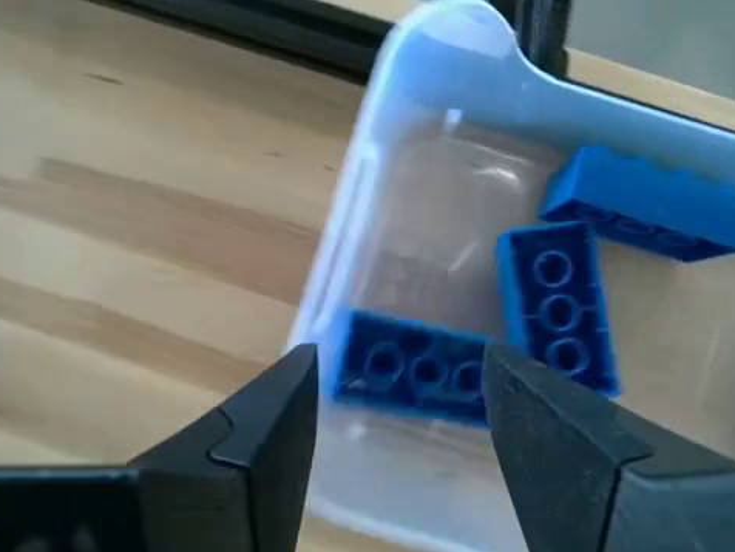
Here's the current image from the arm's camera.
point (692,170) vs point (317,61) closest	Point (692,170).
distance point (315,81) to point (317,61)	0.008 m.
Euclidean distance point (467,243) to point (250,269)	0.090 m.
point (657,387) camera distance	0.206 m.
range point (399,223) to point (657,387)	0.125 m.
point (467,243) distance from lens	0.209 m.
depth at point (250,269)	0.208 m.
